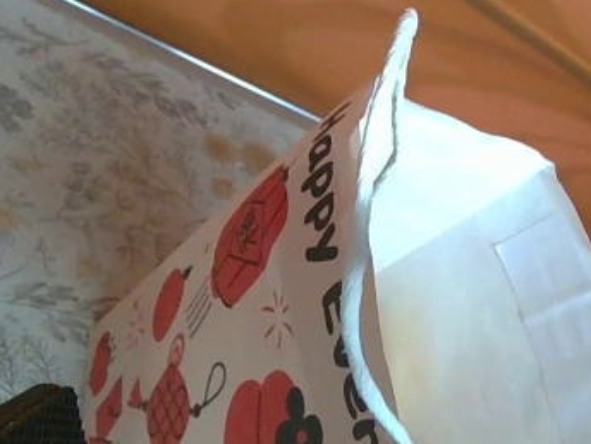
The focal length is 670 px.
Measured against the claw, the paper bag at (267, 396) lies left.
The approach depth from the fingertips to the paper bag at (267, 396) is about 4.1 in.
